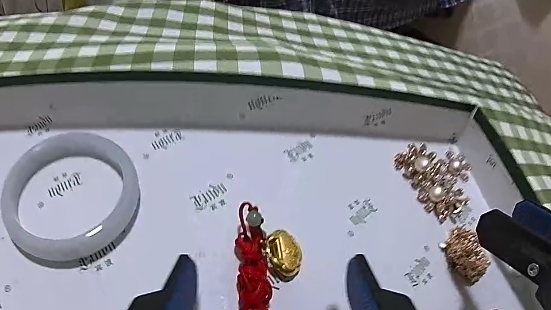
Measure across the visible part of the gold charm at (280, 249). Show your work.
Physical size ≈ 2.1 cm
Edges: (272, 232), (294, 277)
Apparent size = √((294 - 272)² + (277 - 232)²) = 50 px
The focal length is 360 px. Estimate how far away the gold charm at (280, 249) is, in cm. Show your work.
Distance from the camera = focal length × physical size / apparent size = 360 × 2.1 / 50 = 15.1 cm
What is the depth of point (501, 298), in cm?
15.9
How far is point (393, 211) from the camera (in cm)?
18.3
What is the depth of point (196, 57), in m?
0.22
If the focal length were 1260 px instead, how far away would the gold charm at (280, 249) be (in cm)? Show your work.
Distance from the camera = focal length × physical size / apparent size = 1260 × 2.1 / 50 = 52.9 cm
